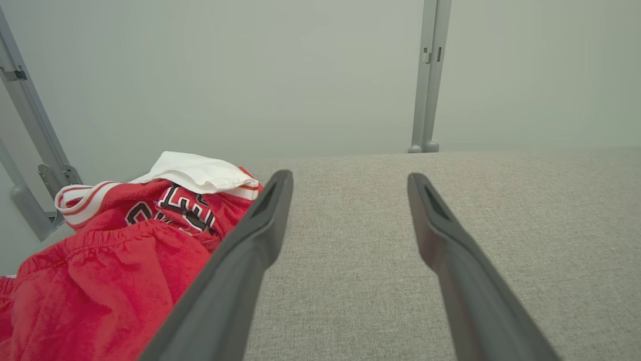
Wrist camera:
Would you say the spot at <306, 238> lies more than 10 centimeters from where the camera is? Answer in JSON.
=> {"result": true}
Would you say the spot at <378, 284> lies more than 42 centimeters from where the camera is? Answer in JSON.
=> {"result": false}
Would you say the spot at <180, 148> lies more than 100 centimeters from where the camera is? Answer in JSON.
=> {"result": false}
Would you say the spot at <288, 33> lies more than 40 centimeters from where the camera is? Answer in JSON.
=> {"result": true}
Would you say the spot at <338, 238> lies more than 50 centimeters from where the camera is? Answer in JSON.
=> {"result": false}
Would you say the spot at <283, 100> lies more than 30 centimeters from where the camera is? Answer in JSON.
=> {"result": true}
